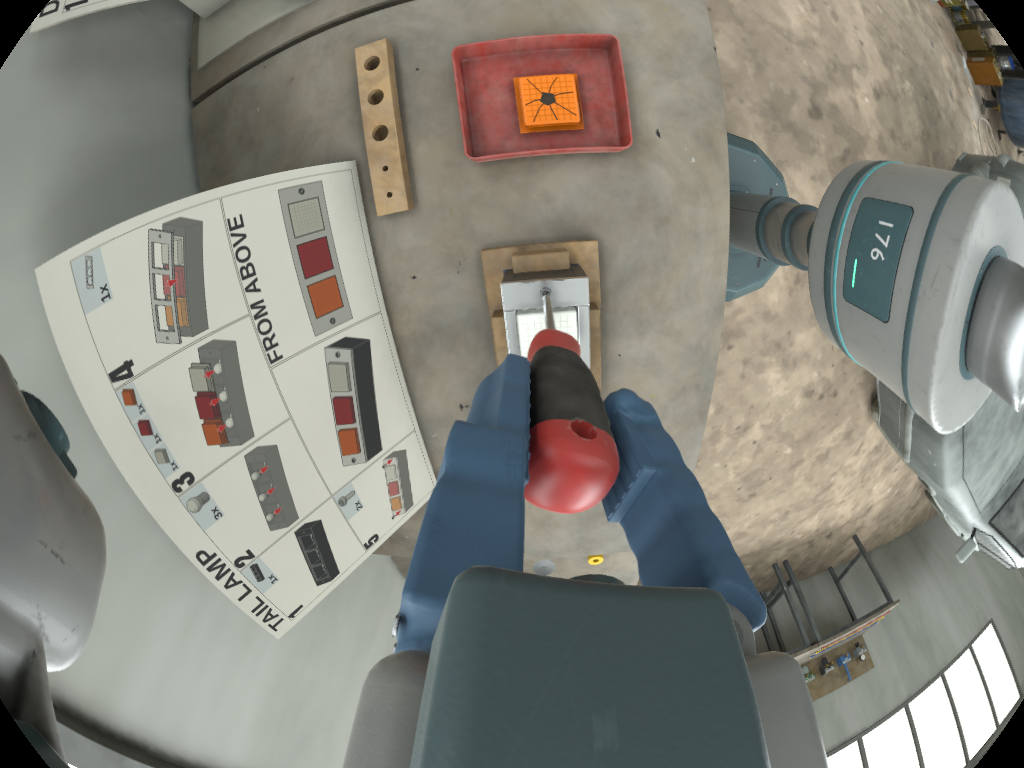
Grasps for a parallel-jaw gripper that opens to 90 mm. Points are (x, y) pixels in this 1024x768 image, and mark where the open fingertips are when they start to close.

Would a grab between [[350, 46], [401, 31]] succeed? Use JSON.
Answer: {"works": false, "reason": "misses"}

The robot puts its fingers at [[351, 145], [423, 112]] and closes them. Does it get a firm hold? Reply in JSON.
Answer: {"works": true}

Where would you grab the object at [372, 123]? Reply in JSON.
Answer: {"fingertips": [[359, 132], [411, 117]]}

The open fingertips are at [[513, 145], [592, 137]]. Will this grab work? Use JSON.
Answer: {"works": false, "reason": "misses"}

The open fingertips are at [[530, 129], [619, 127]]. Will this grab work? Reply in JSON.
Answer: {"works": false, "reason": "finger_hits_object"}

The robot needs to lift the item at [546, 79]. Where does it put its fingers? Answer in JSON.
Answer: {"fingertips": [[503, 107], [593, 100]]}

